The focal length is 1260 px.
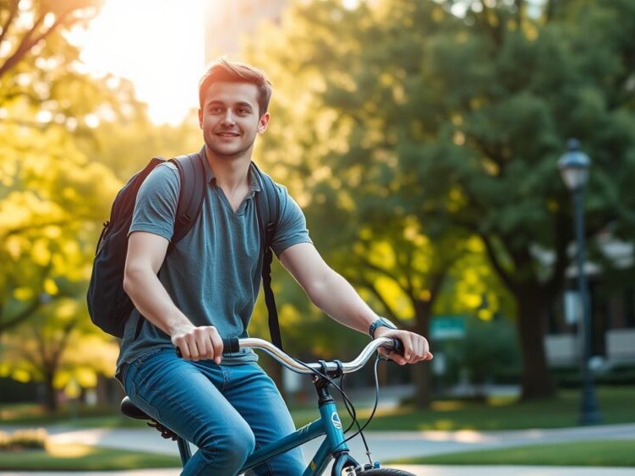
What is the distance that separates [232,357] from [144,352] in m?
0.31

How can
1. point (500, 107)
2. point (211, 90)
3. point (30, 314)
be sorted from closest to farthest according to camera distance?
1. point (211, 90)
2. point (500, 107)
3. point (30, 314)

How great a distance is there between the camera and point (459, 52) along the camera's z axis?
26.5m

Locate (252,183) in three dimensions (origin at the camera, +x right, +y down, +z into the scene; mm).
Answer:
(-227, -191, 4389)

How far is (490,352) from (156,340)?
124ft

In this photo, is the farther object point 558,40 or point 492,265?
point 492,265

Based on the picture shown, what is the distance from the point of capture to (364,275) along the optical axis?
3358 centimetres

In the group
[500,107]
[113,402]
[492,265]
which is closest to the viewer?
[500,107]

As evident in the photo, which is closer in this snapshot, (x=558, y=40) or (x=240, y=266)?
(x=240, y=266)

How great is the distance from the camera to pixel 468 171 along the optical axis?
25734mm

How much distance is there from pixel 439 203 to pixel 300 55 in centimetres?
705

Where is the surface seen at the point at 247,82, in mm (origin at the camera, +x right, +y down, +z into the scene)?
(-236, -522, 4232)

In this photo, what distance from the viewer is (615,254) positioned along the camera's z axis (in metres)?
48.4

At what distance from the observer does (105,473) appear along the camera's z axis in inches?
643

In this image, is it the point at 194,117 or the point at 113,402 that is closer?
the point at 194,117

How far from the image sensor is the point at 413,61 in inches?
1123

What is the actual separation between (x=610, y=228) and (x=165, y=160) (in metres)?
24.4

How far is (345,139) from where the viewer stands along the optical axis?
1114 inches

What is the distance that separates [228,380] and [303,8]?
28.0m

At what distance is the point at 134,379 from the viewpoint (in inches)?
164

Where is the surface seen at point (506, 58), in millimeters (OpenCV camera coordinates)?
(3987, -3774, 26603)

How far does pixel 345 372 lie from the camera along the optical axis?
13.0ft

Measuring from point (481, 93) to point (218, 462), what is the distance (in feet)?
76.4
